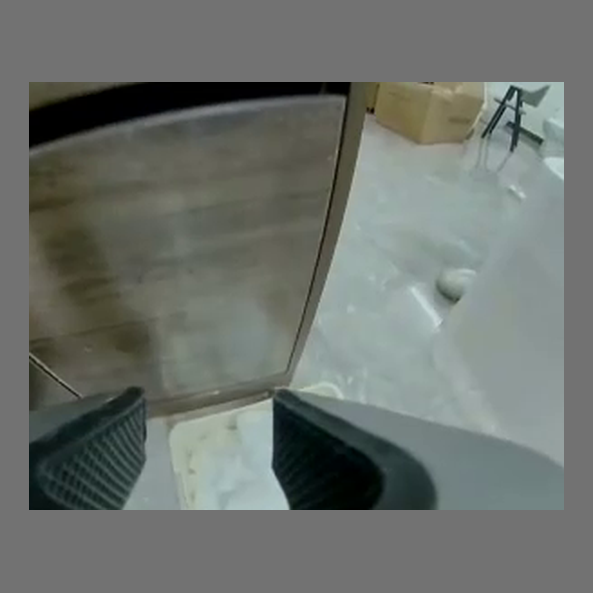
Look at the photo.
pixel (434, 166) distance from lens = 1.792 m
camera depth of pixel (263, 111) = 0.163 m
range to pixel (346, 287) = 0.977 m
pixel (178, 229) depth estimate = 0.207 m
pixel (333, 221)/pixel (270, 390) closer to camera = Pixel (333, 221)
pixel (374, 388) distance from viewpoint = 0.766 m
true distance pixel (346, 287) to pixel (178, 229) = 0.816 m
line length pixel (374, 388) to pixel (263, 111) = 0.748 m
